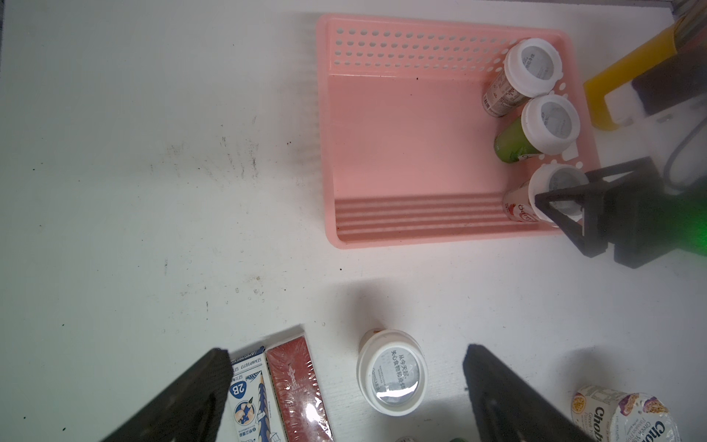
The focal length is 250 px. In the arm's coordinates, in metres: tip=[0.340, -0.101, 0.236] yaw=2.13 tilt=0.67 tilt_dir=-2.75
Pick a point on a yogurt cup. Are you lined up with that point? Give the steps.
Yogurt cup: at (617, 416)
Where the gripper would land if it went straight down: (325, 296)
Gap right in the picture ≈ 0.333 m
Gap up in the picture ≈ -0.124 m
Picture right, in the arm's axes = (cos(yaw), sin(yaw)) = (cos(2.13), sin(2.13)) = (-0.531, 0.848)
Picture up, in the arm's axes = (-sin(yaw), cos(yaw)) = (-0.848, -0.531)
Move = gap right × picture right + gap up × picture up = 0.333 × (-0.531, 0.848) + (-0.124) × (-0.848, -0.531) = (-0.072, 0.348) m
Target = tip + move = (0.340, -0.101) + (-0.072, 0.348) = (0.268, 0.247) m
Length of the move = √((-0.072)² + 0.348²) = 0.355 m
Lined up (within 0.02 m)? 0.355 ≥ 0.02, so no
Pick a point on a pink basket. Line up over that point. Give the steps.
Pink basket: at (418, 180)
Where the gripper would land if it went straight down: (325, 296)
Gap right in the picture ≈ 0.131 m
Gap up in the picture ≈ 0.148 m
Picture right, in the arm's axes = (cos(yaw), sin(yaw)) = (cos(2.13), sin(2.13)) = (-0.531, 0.848)
Picture up, in the arm's axes = (-sin(yaw), cos(yaw)) = (-0.848, -0.531)
Move = gap right × picture right + gap up × picture up = 0.131 × (-0.531, 0.848) + 0.148 × (-0.848, -0.531) = (-0.195, 0.033) m
Target = tip + move = (0.340, -0.101) + (-0.195, 0.033) = (0.145, -0.068) m
Length of the move = √((-0.195)² + 0.033²) = 0.198 m
Lined up before moving (within 0.02 m)? 0.198 ≥ 0.02, so no
